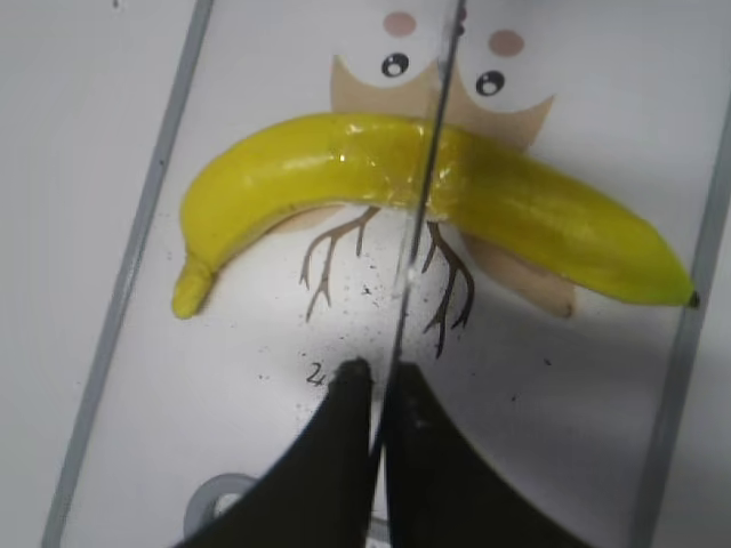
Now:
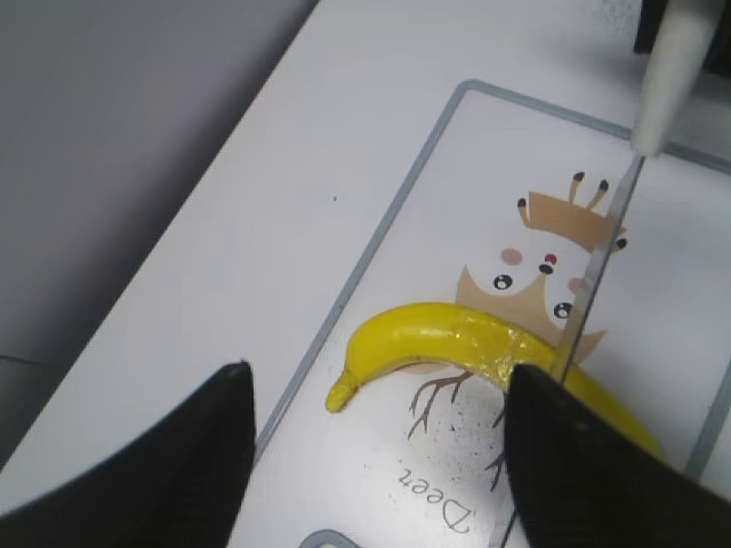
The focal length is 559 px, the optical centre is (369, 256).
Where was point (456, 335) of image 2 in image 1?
[340, 157]
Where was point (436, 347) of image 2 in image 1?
[315, 183]
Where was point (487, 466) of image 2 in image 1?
[425, 327]
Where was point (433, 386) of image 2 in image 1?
[327, 240]
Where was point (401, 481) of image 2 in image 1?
[310, 380]
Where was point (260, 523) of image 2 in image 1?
[129, 490]
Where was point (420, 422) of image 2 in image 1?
[320, 295]
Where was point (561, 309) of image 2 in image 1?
[486, 83]
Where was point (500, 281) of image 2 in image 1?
[392, 64]
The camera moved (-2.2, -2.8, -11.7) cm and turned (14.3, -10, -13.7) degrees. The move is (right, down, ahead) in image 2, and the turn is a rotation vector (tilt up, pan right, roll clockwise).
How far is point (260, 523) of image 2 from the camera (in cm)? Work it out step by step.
In image 1: (129, 490)
Lens distortion: small
Corrected for the turn = (129, 490) rotated by (-14.3, 10, 13.7) degrees = (147, 591)
Parallax in x = 147 - 260 = -113 px
Pixels from centre = 147 - 369 = -222 px
Depth = (focal length * move right - pixels from centre * move ahead) / parallax = (559 * (-2.2) - (-222) * (-11.7)) / (-113) = (-1229.8 - 2597.4) / (-113) = -3827.2 / (-113) = 33.9 cm
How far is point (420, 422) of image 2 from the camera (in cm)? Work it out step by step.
In image 1: (320, 295)
Lens distortion: small
Corrected for the turn = (320, 295) rotated by (-14.3, 10, 13.7) degrees = (392, 438)
Parallax in x = 392 - 420 = -28 px
Pixels from centre = 392 - 369 = 23 px
Depth = (focal length * move right - pixels from centre * move ahead) / parallax = (559 * (-2.2) - 23 * (-11.7)) / (-28) = (-1229.8 - (-269.1)) / (-28) = -960.7 / (-28) = 34.3 cm
